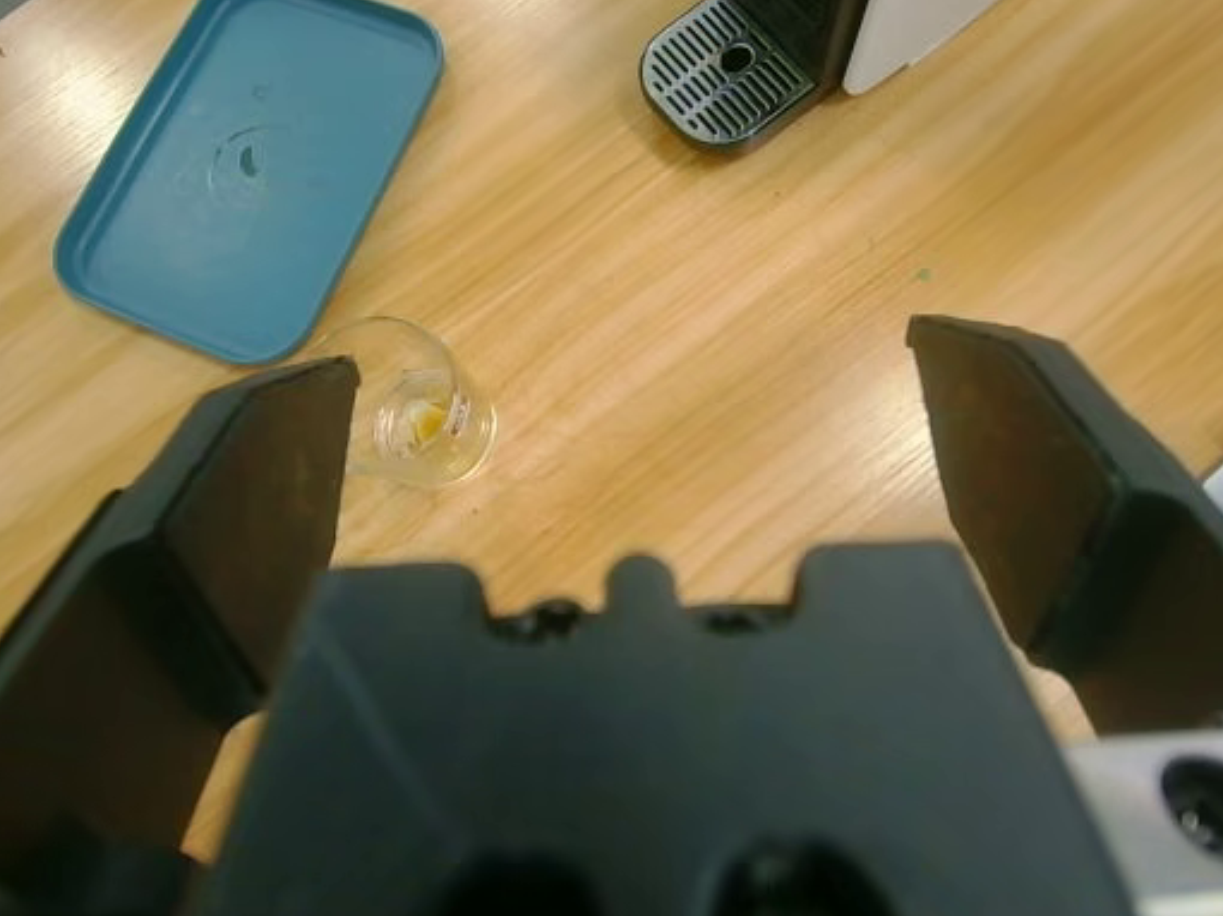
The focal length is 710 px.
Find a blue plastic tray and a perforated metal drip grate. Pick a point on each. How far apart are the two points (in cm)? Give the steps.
Blue plastic tray: pixel (217, 221), depth ≈ 42.6 cm
Perforated metal drip grate: pixel (718, 77), depth ≈ 40.0 cm
Offset in the image plane ≈ 30.6 cm
Depth offset = 42.6 - 40.0 = 2.6 cm
Straight-line distance = √(offset in the image plane² + depth offset²) = √(30.6² + 2.6²) = 30.7 cm
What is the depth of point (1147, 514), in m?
0.071
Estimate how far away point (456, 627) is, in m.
0.053
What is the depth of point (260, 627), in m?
0.087
